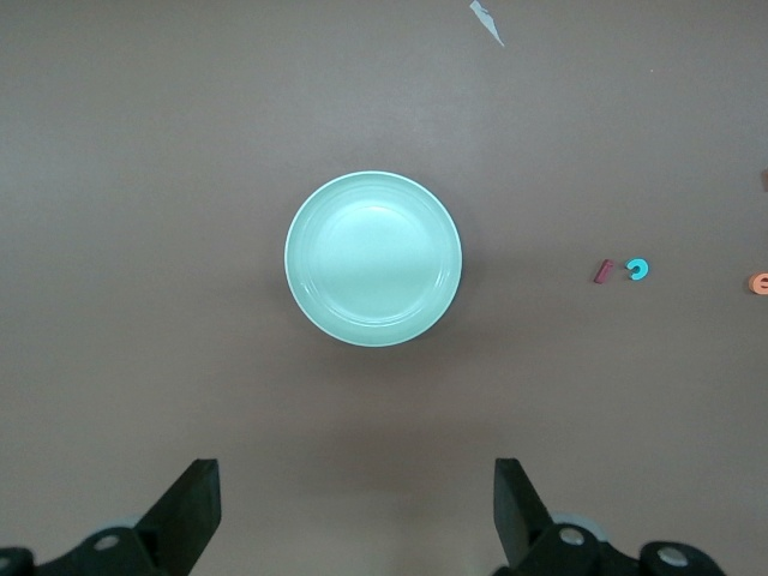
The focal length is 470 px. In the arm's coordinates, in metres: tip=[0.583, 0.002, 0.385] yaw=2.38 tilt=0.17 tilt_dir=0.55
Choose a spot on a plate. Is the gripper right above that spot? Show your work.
Plate: pixel (372, 245)
Where the gripper would land: (393, 262)
Gap right in the image ≈ -0.023 m
Gap up in the image ≈ 0.020 m
Image right, in the arm's axes = (cos(yaw), sin(yaw)) = (cos(2.38), sin(2.38)) = (-0.724, 0.690)
Image up, in the arm's axes = (-sin(yaw), cos(yaw)) = (-0.690, -0.724)
Move = gap right × image right + gap up × image up = -0.023 × (-0.724, 0.690) + 0.020 × (-0.690, -0.724) = (0.003, -0.030) m
Target = tip + move = (0.583, 0.002) + (0.003, -0.030) = (0.586, -0.028) m
Distance to move = √(0.003² + (-0.030)²) = 0.030 m
Lined up (within 0.02 m)? 0.030 ≥ 0.02, so no
